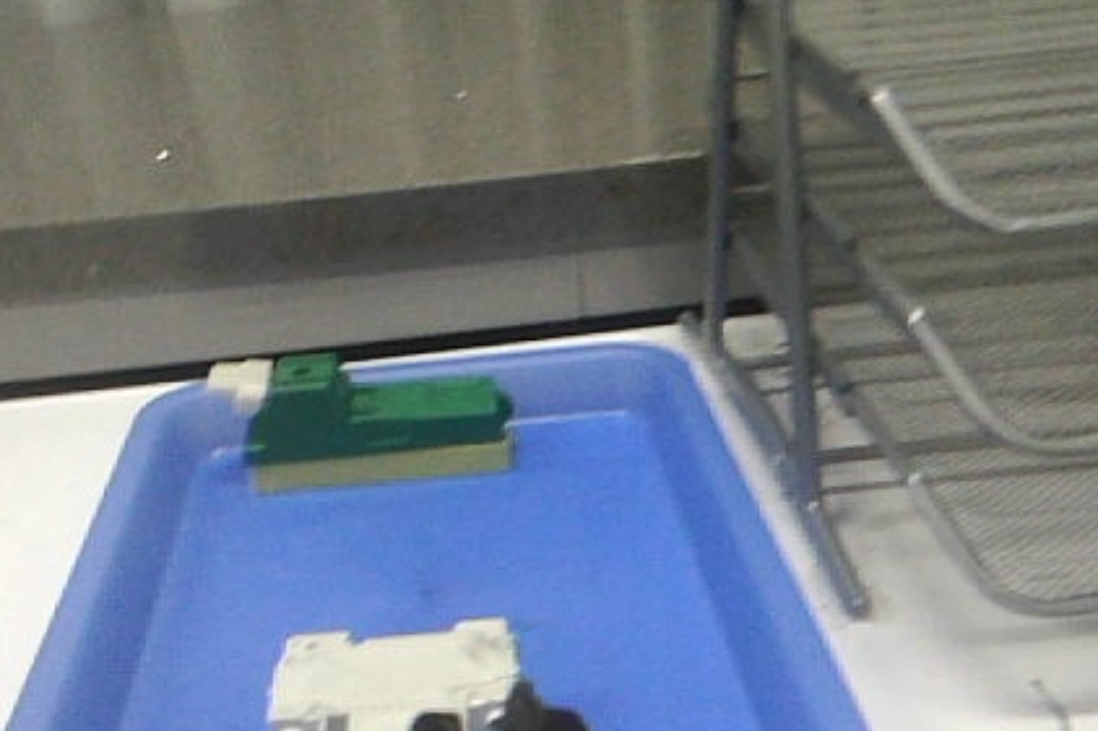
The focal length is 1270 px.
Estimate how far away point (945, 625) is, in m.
0.458
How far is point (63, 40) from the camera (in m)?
1.115
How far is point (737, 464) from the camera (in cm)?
51.1
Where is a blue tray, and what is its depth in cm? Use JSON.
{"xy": [623, 550], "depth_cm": 51.0}
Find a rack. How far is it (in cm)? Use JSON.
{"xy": [971, 146], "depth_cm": 42.8}
